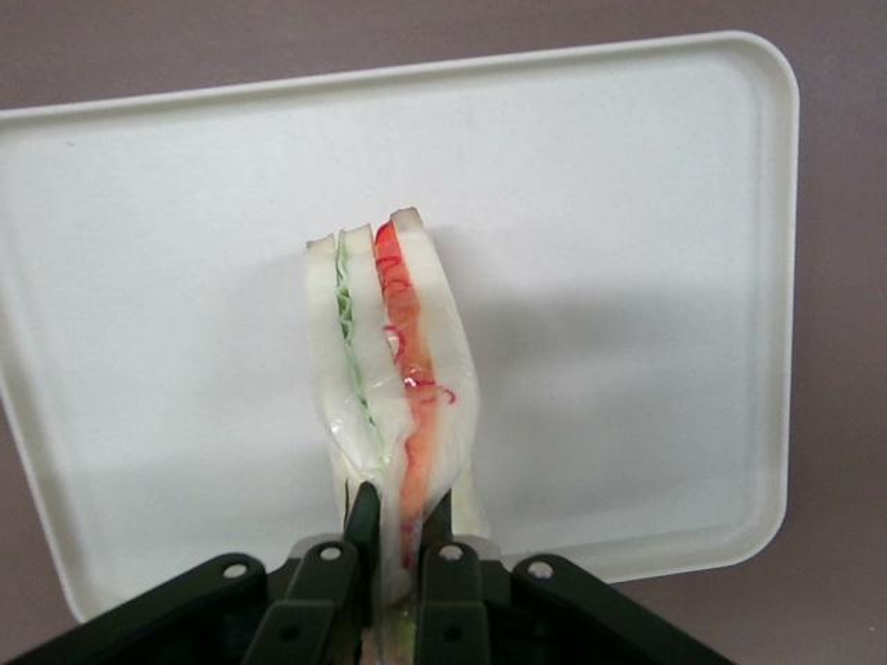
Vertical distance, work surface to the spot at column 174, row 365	0.0 in
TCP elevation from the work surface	4.4 in
